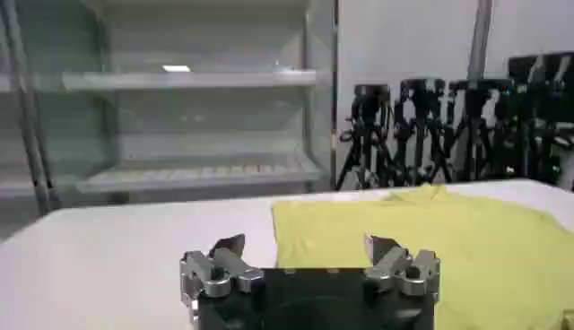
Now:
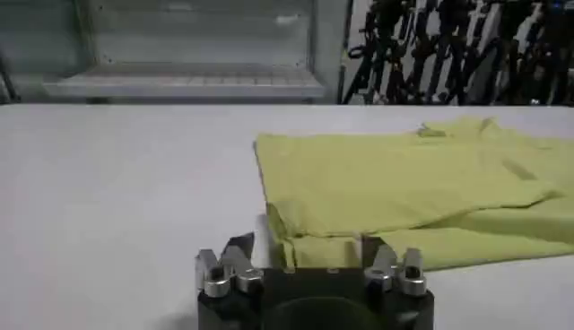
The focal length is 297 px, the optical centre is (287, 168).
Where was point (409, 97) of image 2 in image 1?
[397, 172]
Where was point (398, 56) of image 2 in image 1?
[383, 139]
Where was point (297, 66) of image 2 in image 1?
[294, 151]
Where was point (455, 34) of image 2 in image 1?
[429, 117]
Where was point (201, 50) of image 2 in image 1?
[210, 142]
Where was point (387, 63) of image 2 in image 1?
[372, 146]
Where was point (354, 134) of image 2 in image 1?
[342, 219]
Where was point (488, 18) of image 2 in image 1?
[456, 101]
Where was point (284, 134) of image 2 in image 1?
[285, 223]
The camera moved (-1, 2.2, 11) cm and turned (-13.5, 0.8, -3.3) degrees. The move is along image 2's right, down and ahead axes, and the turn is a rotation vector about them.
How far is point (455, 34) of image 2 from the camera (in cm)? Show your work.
Same point in image 1: (429, 117)
Lens distortion: small
With the camera's turn undone = (429, 117) rotated by (13.5, -0.8, 3.3) degrees = (438, 50)
Parallax in x = 438 − 455 = -17 px
Pixels from centre = 438 − 287 = 151 px
Depth = (focal length × move right − pixels from centre × move ahead) / parallax = (297 × (-1) − 151 × 11) / (-17) = (-297 − 1661) / (-17) = -1958 / (-17) = 115.2 cm
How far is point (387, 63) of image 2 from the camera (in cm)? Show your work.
Same point in image 1: (372, 146)
Lens distortion: small
With the camera's turn undone = (372, 146) rotated by (13.5, -0.8, 3.3) degrees = (374, 78)
Parallax in y = 78 − 63 = 15 px
Pixels from centre = 78 − 168 = -90 px
Depth = (focal length × move down − pixels from centre × move ahead) / parallax = (297 × 2.2 − (-90) × 11) / 15 = (653.4 − (-990)) / 15 = 1643.4 / 15 = 109.6 cm
